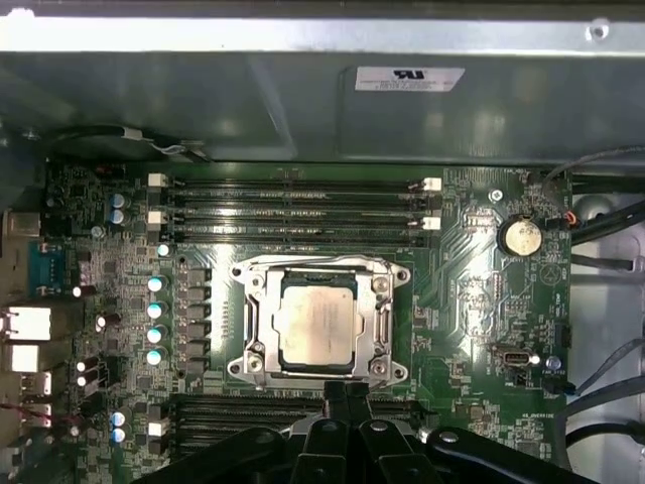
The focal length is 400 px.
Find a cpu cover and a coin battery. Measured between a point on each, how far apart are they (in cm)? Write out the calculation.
Cpu cover: at (380, 324), depth ≈ 22.2 cm
Coin battery: at (520, 237), depth ≈ 22.0 cm
Offset in the image plane ≈ 9.1 cm
Depth offset = 22.2 - 22.0 = 0.2 cm
Straight-line distance = √(offset in the image plane² + depth offset²) = √(9.1² + 0.2²) = 9.1 cm
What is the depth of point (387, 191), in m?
0.225
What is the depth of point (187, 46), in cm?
8.0
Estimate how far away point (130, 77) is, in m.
0.125
